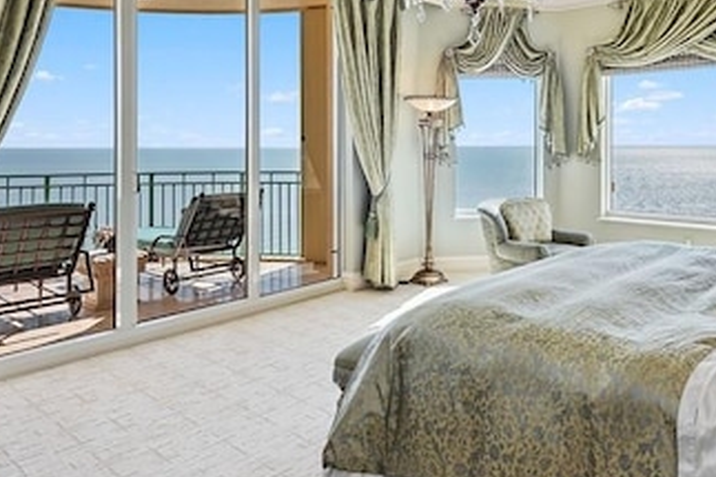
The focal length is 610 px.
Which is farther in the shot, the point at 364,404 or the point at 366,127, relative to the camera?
the point at 366,127

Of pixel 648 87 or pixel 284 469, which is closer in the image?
pixel 284 469

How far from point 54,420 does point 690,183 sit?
197 inches

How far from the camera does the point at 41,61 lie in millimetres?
3885

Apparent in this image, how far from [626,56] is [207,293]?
4163mm

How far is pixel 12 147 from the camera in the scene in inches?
152

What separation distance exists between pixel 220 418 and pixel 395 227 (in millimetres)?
2907

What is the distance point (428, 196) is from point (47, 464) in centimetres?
366

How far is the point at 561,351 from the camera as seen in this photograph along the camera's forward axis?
156cm

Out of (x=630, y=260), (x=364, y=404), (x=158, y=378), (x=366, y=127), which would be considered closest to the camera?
(x=364, y=404)

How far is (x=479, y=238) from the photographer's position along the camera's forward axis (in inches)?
243

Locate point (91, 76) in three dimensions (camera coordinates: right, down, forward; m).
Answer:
(-1.62, -1.04, 4.10)

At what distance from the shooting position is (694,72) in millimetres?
5013

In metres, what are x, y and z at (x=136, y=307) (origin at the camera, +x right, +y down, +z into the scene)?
(-1.39, 0.41, 4.43)

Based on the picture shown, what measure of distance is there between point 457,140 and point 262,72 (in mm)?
2129

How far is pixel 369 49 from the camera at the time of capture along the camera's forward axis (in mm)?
5189

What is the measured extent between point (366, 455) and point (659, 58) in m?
4.74

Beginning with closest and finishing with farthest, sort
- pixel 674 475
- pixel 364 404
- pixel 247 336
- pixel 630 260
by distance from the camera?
1. pixel 674 475
2. pixel 364 404
3. pixel 630 260
4. pixel 247 336

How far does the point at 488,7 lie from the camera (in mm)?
5598

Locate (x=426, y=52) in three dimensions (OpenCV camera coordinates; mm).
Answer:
(676, -1811, 5746)

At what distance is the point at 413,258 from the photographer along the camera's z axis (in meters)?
6.03

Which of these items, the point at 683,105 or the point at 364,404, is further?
the point at 683,105

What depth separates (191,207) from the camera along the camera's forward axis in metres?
4.60
